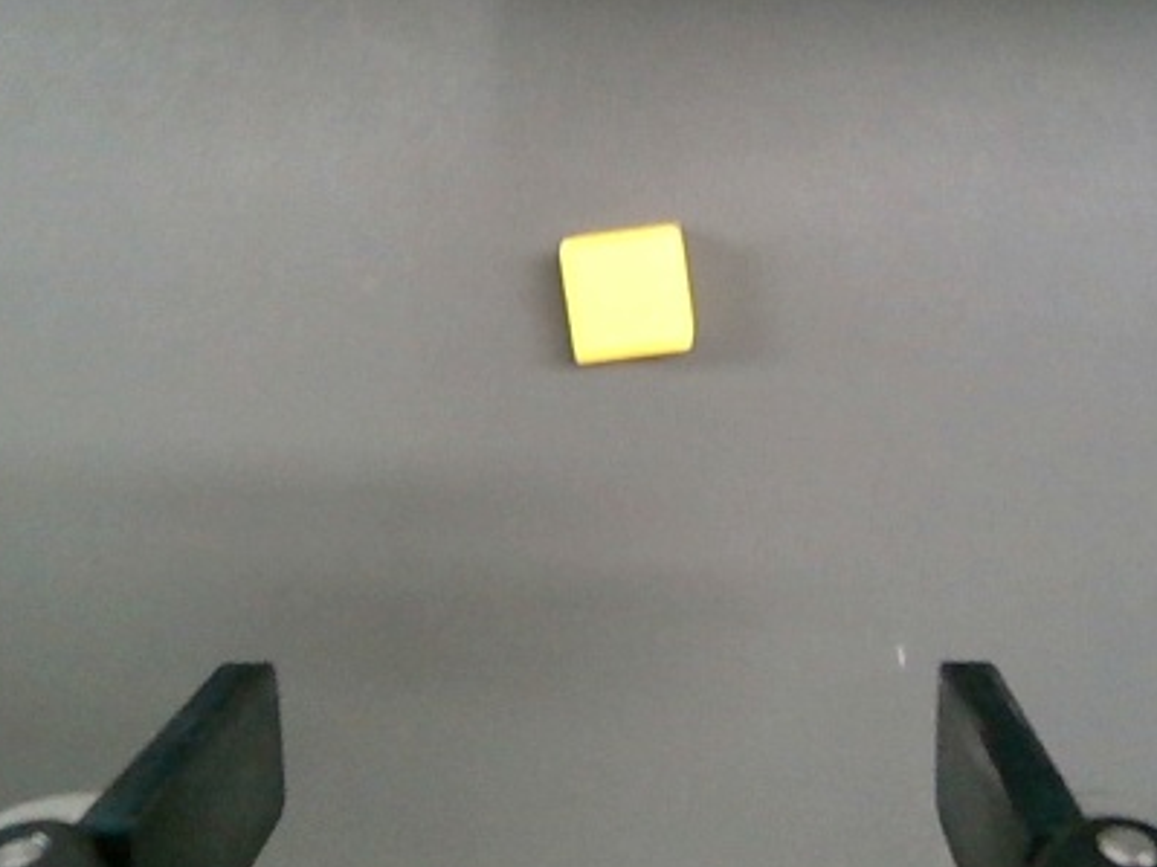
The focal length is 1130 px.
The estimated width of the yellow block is 0.056 meters.
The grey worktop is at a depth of 0.510 meters.
